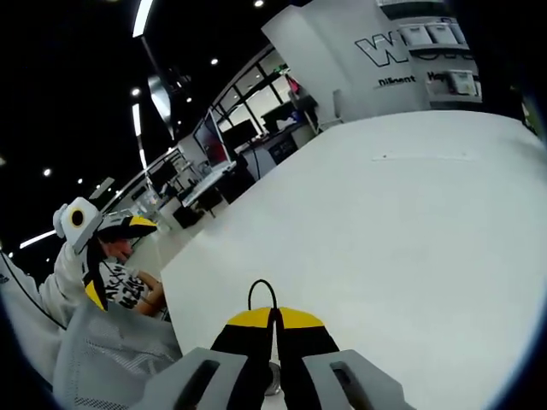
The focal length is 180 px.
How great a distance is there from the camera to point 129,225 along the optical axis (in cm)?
20.0

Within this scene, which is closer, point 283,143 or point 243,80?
point 283,143

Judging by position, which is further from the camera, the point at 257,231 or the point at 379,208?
the point at 257,231

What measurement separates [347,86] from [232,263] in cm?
217.9

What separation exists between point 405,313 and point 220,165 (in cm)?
81.6

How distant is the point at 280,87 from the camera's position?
2760 mm

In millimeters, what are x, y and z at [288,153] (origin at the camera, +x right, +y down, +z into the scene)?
(157, -801, 2130)

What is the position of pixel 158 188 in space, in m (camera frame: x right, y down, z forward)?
(-2.174, -0.555, 2.821)

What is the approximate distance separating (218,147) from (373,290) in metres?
0.721

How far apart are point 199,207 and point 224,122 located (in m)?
2.319

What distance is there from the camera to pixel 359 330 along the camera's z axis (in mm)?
139

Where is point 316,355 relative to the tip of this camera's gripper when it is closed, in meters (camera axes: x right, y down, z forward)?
(0.011, -0.012, -0.075)

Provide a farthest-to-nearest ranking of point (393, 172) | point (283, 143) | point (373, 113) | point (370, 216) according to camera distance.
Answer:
point (283, 143), point (373, 113), point (393, 172), point (370, 216)

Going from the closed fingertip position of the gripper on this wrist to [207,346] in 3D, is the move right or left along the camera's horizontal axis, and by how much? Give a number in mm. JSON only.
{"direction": "left", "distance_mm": 103}

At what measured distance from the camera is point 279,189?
53.9 cm

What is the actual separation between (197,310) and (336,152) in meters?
0.605

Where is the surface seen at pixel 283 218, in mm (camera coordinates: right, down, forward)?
(16, 0, 389)

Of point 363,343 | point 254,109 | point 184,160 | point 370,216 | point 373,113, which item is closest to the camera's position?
point 363,343

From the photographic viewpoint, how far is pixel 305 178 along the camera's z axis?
0.508m

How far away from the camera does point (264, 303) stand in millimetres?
228

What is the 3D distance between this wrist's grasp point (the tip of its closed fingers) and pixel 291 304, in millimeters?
97

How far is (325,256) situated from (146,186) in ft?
16.213

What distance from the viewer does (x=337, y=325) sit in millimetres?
158

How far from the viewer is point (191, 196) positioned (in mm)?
720

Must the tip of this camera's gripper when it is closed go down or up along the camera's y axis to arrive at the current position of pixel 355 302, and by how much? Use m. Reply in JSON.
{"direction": "down", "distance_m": 0.030}

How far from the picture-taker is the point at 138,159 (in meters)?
3.503

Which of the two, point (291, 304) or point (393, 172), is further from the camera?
point (393, 172)
